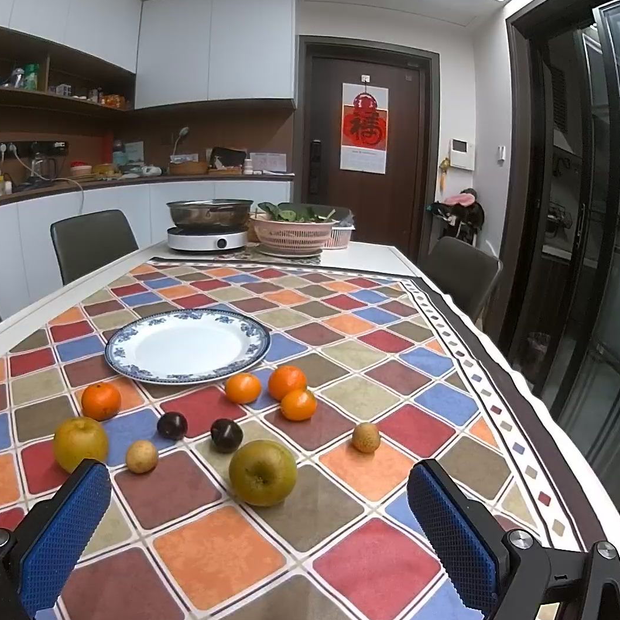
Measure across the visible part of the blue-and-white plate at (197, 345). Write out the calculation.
Actual size ~ 21.2 cm
Edges: (105, 353), (269, 340)
Size in pixels = sqrt((269 - 105)**2 + (353 - 340)**2) = 165 px
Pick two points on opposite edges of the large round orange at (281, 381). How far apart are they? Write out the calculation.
Actual size ~ 3.8 cm
Edges: (268, 388), (302, 372)
Size in pixels = sqrt((302 - 268)**2 + (388 - 372)**2) = 38 px
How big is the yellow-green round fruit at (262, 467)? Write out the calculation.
Actual size ~ 4.7 cm
Edges: (262, 439), (262, 506)
Size in pixels = 506 - 439 = 67 px
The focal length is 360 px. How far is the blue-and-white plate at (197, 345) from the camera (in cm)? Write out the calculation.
Depth = focal length * actual size / size in pixels = 360 * 21.2 / 165 = 46.3 cm
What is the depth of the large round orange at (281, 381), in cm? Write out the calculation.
Depth = focal length * actual size / size in pixels = 360 * 3.8 / 38 = 36.0 cm
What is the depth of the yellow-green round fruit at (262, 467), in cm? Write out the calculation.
Depth = focal length * actual size / size in pixels = 360 * 4.7 / 67 = 25.3 cm
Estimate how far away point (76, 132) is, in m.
1.701
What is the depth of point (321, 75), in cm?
194.7
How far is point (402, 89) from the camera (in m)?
1.888
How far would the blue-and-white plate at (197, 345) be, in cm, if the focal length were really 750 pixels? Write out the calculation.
Depth = focal length * actual size / size in pixels = 750 * 21.2 / 165 = 96.4 cm
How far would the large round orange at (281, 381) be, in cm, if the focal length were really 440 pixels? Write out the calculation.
Depth = focal length * actual size / size in pixels = 440 * 3.8 / 38 = 44.0 cm
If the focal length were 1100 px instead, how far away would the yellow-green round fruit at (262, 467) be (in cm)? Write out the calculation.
Depth = focal length * actual size / size in pixels = 1100 * 4.7 / 67 = 77.2 cm
